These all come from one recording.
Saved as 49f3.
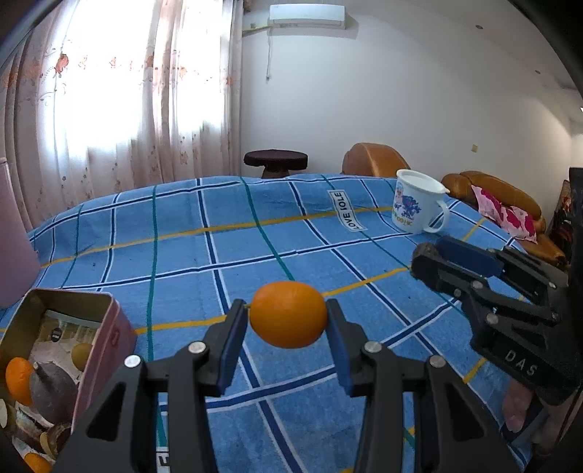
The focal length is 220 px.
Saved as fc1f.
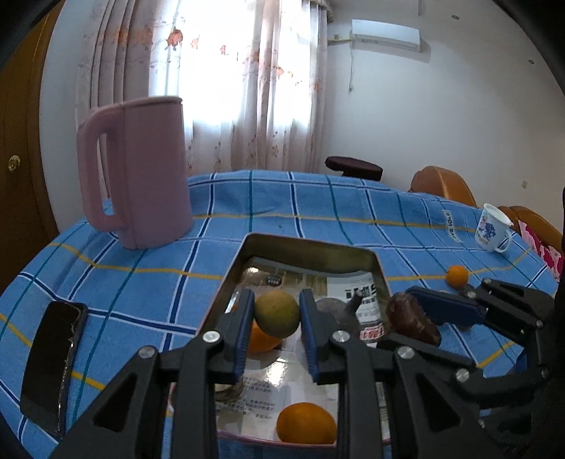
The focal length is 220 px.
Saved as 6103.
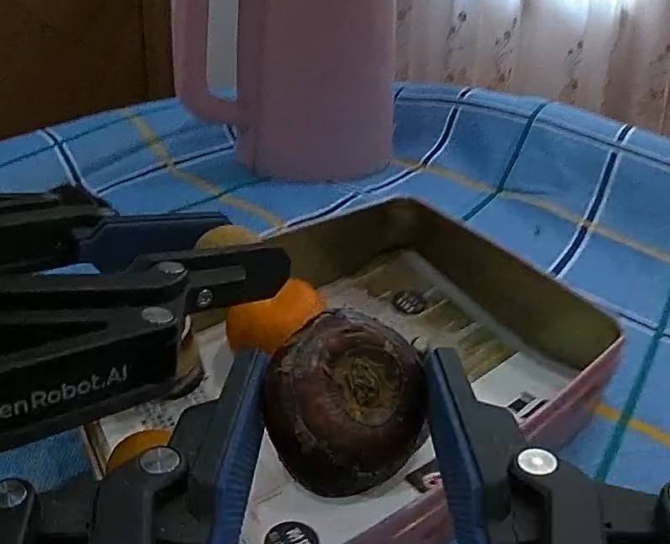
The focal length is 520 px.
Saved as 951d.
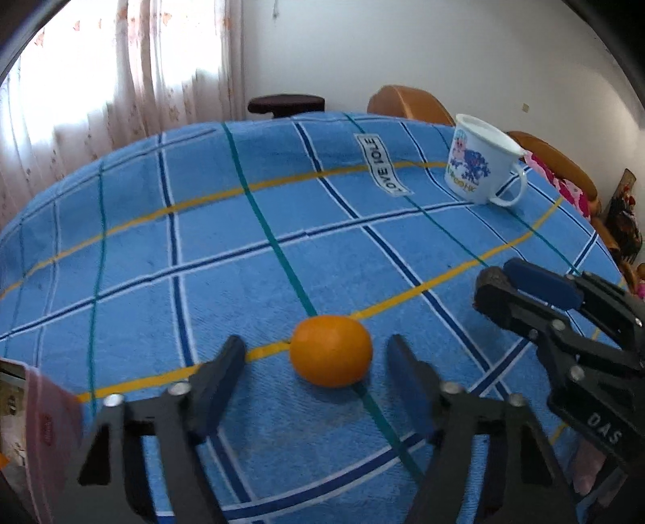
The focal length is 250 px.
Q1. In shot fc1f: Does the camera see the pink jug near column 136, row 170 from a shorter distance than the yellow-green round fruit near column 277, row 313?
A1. nope

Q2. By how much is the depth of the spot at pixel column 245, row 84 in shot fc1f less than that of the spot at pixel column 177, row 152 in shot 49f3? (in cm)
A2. 29 centimetres

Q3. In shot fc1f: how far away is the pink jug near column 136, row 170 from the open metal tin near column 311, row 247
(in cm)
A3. 24 centimetres

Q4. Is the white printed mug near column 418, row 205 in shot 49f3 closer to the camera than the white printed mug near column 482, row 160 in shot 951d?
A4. nope

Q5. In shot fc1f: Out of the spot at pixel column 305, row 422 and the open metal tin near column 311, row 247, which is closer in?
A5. the spot at pixel column 305, row 422

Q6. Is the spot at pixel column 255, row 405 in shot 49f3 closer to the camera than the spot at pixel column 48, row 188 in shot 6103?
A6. yep

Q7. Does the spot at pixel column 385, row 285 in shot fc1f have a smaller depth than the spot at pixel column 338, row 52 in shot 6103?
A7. yep

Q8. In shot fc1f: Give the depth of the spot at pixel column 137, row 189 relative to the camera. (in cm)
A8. 24 centimetres

